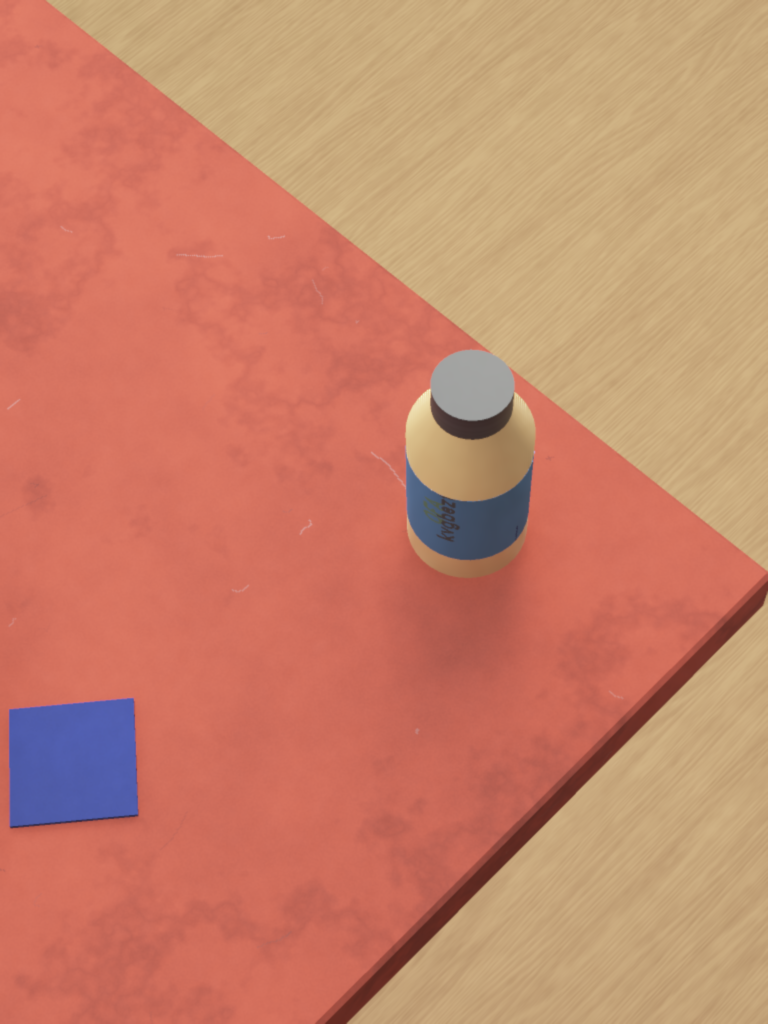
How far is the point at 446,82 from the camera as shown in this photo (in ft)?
6.430

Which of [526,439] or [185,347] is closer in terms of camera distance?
[526,439]

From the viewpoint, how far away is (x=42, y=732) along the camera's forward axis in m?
0.772

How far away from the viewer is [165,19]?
6.578ft

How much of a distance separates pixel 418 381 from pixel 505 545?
0.095m

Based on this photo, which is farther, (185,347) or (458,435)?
(185,347)

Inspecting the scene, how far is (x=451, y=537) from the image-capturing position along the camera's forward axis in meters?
0.777

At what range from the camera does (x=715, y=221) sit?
73.75 inches

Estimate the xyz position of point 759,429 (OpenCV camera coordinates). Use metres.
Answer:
(0.324, -0.071, 1.763)

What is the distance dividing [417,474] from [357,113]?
4.079ft

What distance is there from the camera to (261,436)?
0.838 meters

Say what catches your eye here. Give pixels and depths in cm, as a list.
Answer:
- tile (72, 763): 76.6 cm

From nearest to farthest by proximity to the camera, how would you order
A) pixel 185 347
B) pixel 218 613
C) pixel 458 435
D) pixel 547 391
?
pixel 458 435 < pixel 218 613 < pixel 185 347 < pixel 547 391

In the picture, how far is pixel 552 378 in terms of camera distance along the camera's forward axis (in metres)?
1.792

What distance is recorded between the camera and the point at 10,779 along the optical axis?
763mm

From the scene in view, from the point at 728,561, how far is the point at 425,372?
0.149 m

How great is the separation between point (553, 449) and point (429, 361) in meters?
0.066

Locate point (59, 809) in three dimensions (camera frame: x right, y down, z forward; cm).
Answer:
(-12.0, 11.0, 75.7)
